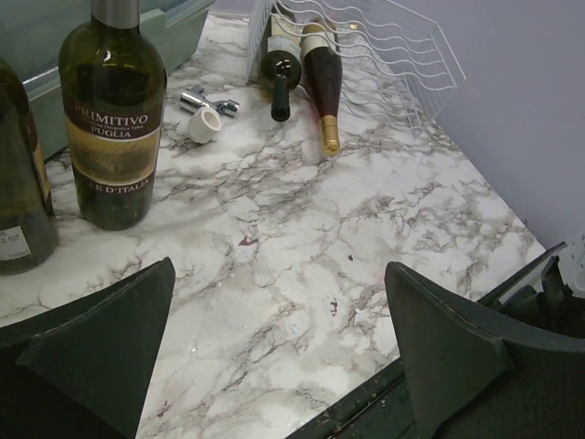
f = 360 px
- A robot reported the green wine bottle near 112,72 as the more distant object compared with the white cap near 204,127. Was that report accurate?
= no
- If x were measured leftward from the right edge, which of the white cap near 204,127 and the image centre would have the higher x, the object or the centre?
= the object
